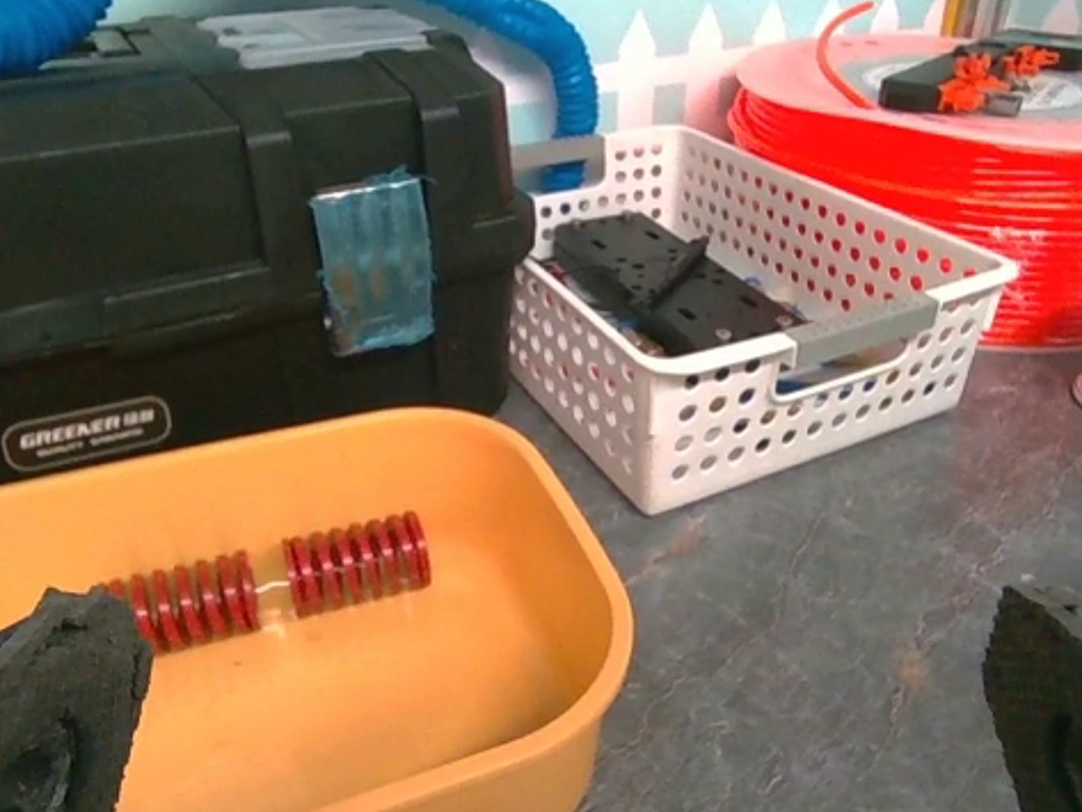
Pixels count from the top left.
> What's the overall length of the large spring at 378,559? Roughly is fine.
0.05 m
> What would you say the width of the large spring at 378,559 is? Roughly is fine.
0.03 m
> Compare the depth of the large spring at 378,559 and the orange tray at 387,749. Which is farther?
the large spring
